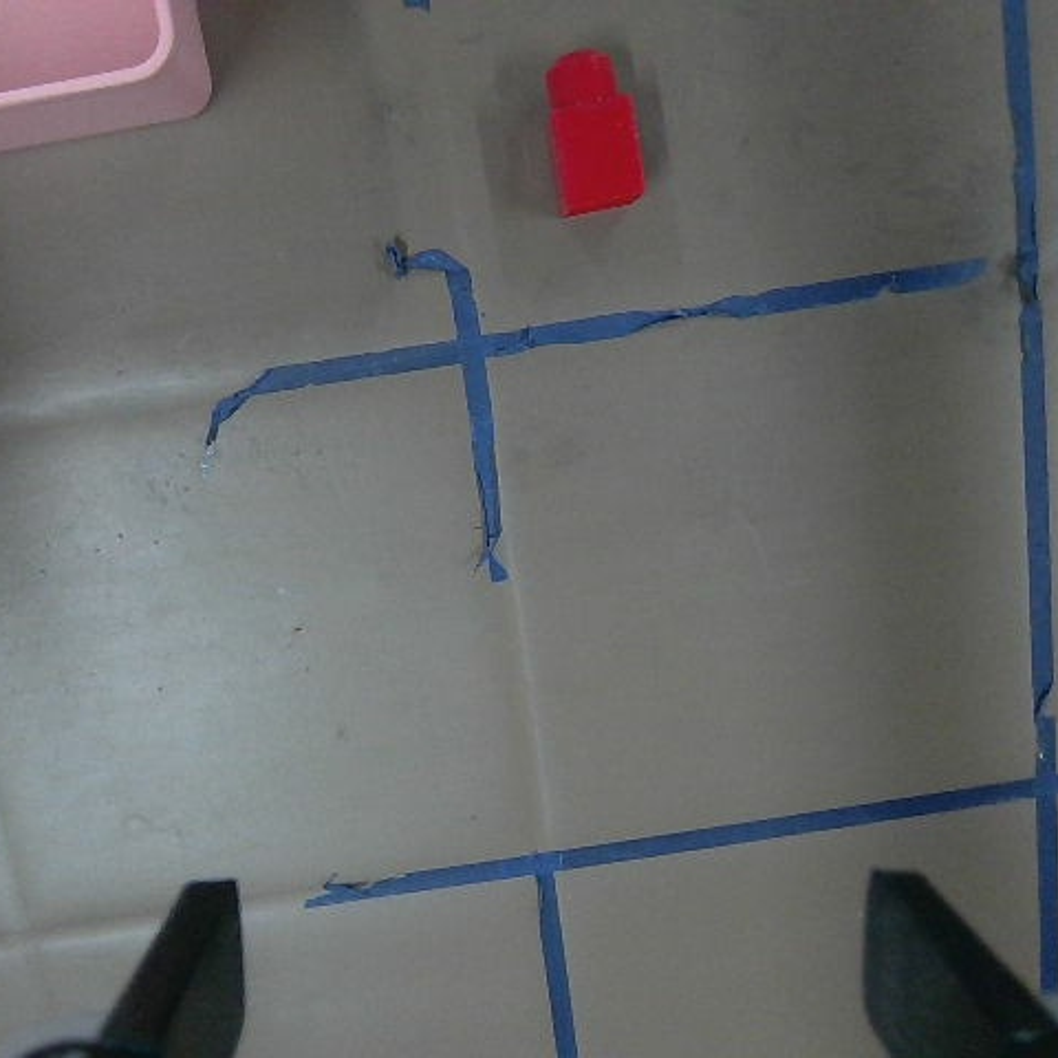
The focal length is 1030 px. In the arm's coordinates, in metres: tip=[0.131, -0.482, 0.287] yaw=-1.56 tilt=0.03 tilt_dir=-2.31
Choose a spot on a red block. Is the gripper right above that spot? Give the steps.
Red block: at (596, 133)
Spot straight below the gripper: (484, 570)
Offset right in the image ≈ 0.044 m
Offset up in the image ≈ 0.175 m
Image right, in the arm's axes = (cos(yaw), sin(yaw)) = (cos(-1.56), sin(-1.56)) = (0.011, -1.000)
Image up, in the arm's axes = (-sin(yaw), cos(yaw)) = (1.000, 0.011)
Move = offset right × image right + offset up × image up = 0.044 × (0.011, -1.000) + 0.175 × (1.000, 0.011) = (0.175, -0.042) m
Target = tip + move = (0.131, -0.482) + (0.175, -0.042) = (0.306, -0.524) m
Distance to move = √(0.175² + (-0.042)²) = 0.180 m
Lined up (within 0.02 m)? 0.180 ≥ 0.02, so no
